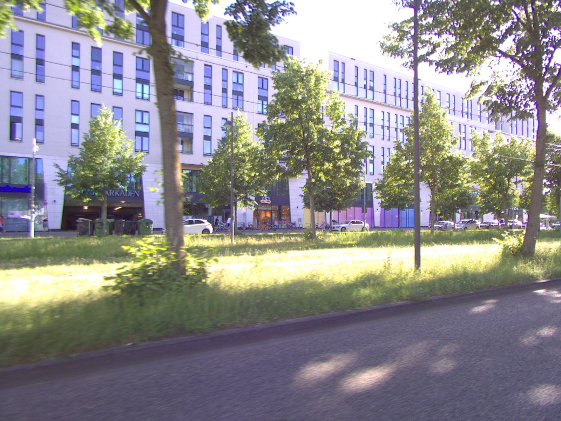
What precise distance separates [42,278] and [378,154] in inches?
2116

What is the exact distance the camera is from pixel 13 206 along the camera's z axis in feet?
110

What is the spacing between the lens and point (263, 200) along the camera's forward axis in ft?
151

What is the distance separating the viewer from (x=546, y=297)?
6233 mm

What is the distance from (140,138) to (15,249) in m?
29.3

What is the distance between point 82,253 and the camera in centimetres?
1235

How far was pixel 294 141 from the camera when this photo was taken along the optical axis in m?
18.7

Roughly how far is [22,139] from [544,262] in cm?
4081

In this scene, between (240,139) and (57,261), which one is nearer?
(57,261)

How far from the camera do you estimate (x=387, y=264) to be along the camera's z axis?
23.8 feet

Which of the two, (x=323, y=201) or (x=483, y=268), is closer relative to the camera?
(x=483, y=268)

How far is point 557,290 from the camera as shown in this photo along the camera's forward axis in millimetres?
6872

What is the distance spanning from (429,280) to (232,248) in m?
9.50

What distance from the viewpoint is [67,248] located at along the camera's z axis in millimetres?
12359

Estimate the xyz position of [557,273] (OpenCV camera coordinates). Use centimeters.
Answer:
(656, 143, 796)

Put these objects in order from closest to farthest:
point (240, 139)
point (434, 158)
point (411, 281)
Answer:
point (411, 281), point (434, 158), point (240, 139)

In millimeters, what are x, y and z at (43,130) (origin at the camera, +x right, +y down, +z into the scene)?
(-23083, -7509, 34485)

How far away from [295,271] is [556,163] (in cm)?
3684

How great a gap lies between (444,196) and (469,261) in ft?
130

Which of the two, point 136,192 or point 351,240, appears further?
point 136,192

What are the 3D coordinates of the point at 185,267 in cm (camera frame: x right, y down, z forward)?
(-138, 80, 507)

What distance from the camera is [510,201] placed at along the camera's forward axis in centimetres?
4695

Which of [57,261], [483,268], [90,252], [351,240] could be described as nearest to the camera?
[483,268]
